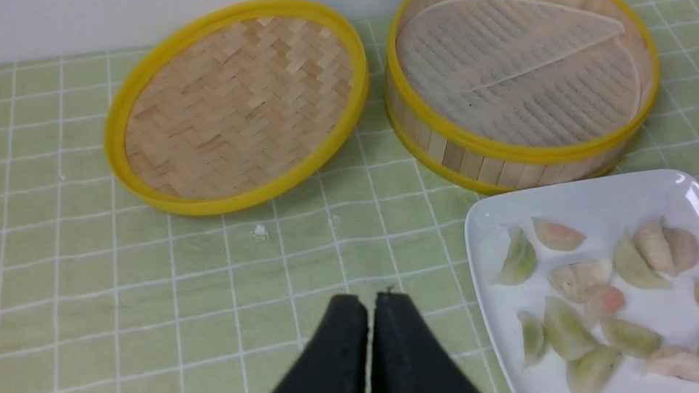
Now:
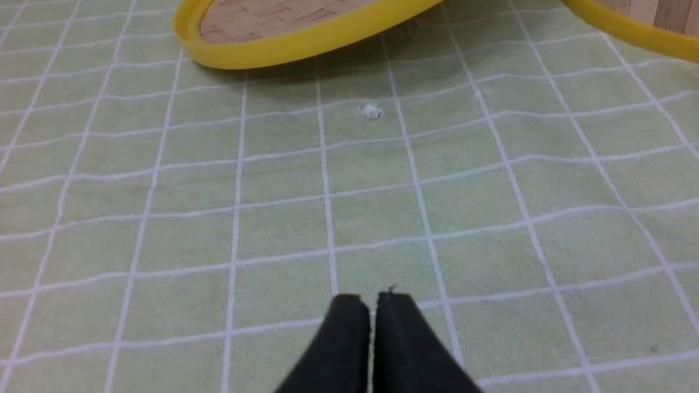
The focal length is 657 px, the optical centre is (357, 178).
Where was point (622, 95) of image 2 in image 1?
[419, 219]
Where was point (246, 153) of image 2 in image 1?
[177, 272]
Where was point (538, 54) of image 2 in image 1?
[370, 178]
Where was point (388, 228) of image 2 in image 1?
[274, 334]
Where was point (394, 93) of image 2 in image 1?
[275, 215]
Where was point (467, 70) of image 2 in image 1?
[323, 194]
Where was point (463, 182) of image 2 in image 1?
[319, 296]
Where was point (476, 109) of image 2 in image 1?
[328, 234]
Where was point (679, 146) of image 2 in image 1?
[446, 265]
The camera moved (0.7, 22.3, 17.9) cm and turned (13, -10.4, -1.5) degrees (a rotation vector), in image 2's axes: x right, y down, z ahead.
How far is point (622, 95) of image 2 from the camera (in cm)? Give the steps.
Match in image 1: (419, 219)
Lens distortion: small
With the camera's turn undone = (419, 219) rotated by (-13, 10.4, 1.5) degrees = (545, 382)
Parallax in y = 382 - 95 = 287 px
Pixels from centre = 382 - 178 = 204 px
Depth = (focal length × move down - pixels from centre × move ahead) / parallax = (657 × 22.3 - 204 × 17.9) / 287 = (14651.1 - 3651.6) / 287 = 10999.5 / 287 = 38.3 cm
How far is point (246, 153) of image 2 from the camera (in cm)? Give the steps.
Match in image 1: (177, 272)
Lens distortion: small
With the camera's turn undone = (177, 272) rotated by (-13, 10.4, 1.5) degrees = (290, 423)
Parallax in y = 423 - 153 = 270 px
Pixels from centre = 423 - 178 = 245 px
Depth = (focal length × move down - pixels from centre × move ahead) / parallax = (657 × 22.3 - 245 × 17.9) / 270 = (14651.1 - 4385.5) / 270 = 10265.6 / 270 = 38.0 cm
